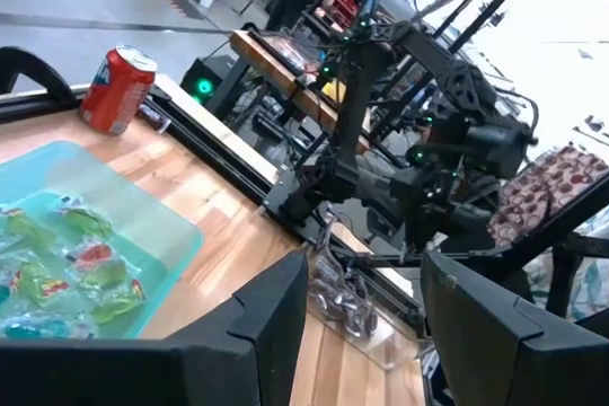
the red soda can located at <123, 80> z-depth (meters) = 0.497
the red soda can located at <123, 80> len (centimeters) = 13.1
